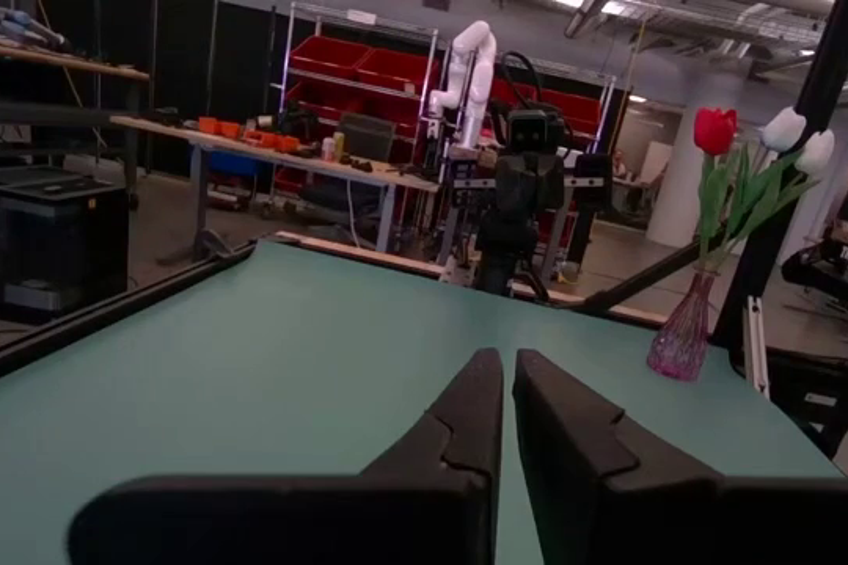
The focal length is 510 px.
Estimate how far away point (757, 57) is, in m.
5.001
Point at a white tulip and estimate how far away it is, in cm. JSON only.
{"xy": [782, 132], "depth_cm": 57.0}
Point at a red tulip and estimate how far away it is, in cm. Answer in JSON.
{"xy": [716, 126], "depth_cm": 55.6}
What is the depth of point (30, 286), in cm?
204.3
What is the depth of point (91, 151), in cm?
370.4
